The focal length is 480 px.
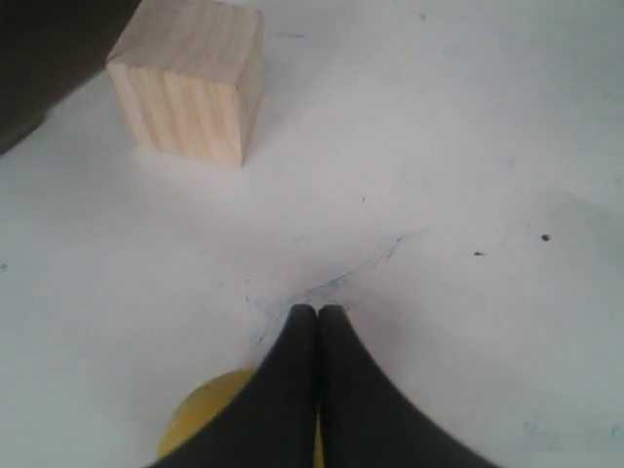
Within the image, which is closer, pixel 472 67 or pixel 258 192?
pixel 258 192

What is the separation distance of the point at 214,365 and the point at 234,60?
5.42 inches

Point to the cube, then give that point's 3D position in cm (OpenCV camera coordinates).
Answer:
(184, 84), at (-5.9, -6.0, 22.6)

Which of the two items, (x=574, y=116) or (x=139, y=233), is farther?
(x=574, y=116)

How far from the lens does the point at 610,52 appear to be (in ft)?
1.240

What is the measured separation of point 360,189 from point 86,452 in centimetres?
17.7

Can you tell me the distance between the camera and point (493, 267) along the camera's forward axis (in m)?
0.255

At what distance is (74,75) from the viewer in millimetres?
285

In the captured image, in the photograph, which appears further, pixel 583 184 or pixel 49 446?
pixel 583 184

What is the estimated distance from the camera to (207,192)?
257mm

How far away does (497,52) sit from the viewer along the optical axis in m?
0.358

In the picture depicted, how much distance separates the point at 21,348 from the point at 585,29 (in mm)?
440

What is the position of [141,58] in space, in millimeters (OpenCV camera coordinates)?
(-77, -71, 221)

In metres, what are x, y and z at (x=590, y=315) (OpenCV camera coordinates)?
(0.142, 0.052, 0.245)

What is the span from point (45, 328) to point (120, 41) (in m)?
0.132

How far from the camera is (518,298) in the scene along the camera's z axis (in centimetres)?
24.6

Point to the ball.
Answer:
(201, 419)

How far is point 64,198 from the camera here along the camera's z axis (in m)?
0.244

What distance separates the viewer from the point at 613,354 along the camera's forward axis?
23.4 cm
